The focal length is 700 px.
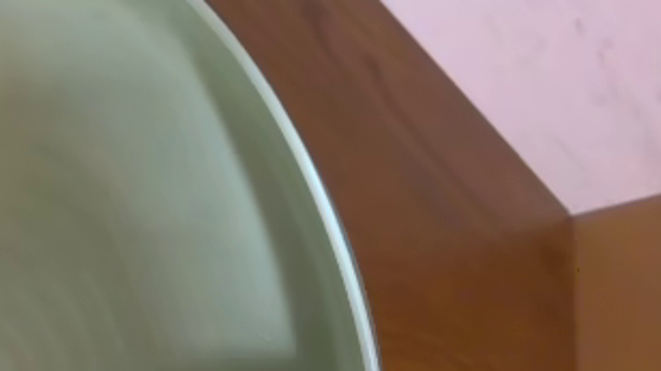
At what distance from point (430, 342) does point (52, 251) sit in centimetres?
41.5

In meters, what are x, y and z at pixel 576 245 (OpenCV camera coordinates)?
(0.291, 0.071, 0.807)

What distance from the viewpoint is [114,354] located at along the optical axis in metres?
0.132

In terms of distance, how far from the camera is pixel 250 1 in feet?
1.509

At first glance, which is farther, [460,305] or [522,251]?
[522,251]

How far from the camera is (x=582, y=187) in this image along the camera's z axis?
2.560 feet

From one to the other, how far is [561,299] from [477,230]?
18.3 cm

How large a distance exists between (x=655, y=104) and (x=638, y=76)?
45mm

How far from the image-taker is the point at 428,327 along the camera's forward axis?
521mm

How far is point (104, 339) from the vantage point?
0.436 ft

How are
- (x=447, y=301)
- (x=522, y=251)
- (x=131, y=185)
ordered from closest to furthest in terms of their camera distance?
1. (x=131, y=185)
2. (x=447, y=301)
3. (x=522, y=251)

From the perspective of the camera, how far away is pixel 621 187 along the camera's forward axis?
77.0cm

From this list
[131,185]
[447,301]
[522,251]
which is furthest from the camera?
[522,251]

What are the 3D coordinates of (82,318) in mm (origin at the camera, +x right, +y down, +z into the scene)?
(-47, 25, 135)

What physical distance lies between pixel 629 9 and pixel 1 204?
21.64 inches

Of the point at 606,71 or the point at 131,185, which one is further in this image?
the point at 606,71

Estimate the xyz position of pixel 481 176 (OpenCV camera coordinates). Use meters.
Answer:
(0.146, -0.008, 0.664)

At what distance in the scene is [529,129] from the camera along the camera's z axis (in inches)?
28.03

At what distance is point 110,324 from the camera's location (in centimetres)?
13.2

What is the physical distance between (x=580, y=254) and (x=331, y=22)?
0.444 meters

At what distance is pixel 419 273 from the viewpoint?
0.533m

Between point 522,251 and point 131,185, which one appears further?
point 522,251

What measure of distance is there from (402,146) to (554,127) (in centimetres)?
22.4
